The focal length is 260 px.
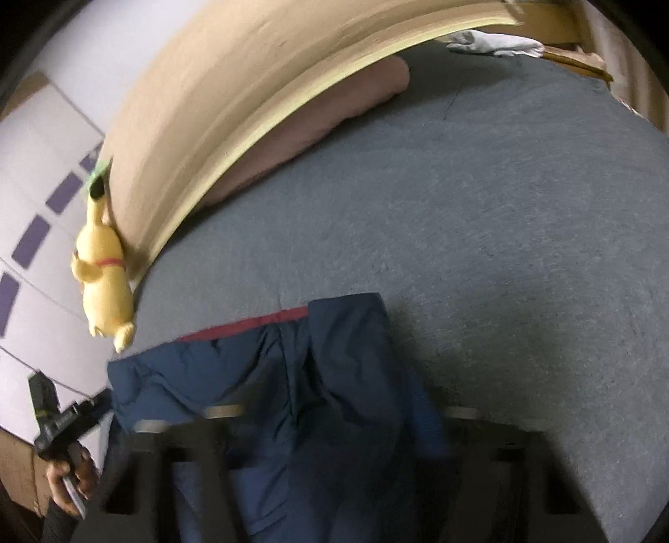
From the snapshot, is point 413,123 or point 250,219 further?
point 250,219

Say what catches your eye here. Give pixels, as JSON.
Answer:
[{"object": "plush toy", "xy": [104, 287]}, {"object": "jacket", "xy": [292, 384]}]

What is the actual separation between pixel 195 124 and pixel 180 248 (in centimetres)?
28.7

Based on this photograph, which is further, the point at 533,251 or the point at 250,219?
the point at 250,219

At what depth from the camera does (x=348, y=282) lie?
0.212 m

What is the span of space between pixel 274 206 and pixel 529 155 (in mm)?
330

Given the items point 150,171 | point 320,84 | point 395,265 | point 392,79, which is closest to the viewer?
point 395,265

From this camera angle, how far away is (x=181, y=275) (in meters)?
0.414

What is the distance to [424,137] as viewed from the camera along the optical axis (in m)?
0.262

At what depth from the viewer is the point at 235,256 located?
0.335 m

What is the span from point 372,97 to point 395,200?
0.861ft

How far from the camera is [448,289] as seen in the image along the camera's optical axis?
16.4 centimetres

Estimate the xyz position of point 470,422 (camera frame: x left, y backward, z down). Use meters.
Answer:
(-0.047, -0.074, 0.045)

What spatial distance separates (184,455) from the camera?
0.192 feet

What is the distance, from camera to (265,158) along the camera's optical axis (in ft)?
1.309

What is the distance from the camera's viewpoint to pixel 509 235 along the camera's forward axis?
0.156 metres

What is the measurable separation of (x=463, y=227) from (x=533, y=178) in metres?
0.093

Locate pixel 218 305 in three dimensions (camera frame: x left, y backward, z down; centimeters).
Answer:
(14.7, -29.7, 1.4)
